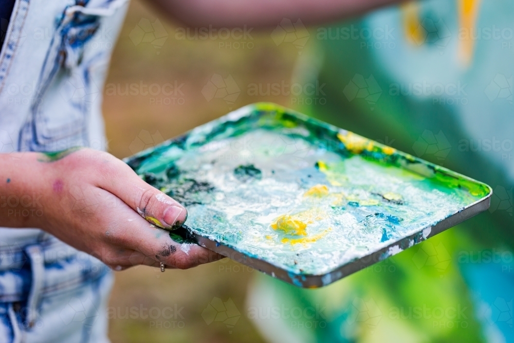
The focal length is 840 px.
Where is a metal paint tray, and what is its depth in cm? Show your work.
Pixel: (303, 193)
Opposite edges: (125, 160), (485, 209)
Size in the image = sqrt((485 - 125)^2 + (209 - 160)^2) = 363 px
True size ≈ 29.0 cm
Depth = focal length * true size / size in the image = 840 * 29.0 / 363 = 67.1 cm
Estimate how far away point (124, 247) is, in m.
0.65
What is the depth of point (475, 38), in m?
0.77
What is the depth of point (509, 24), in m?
0.74
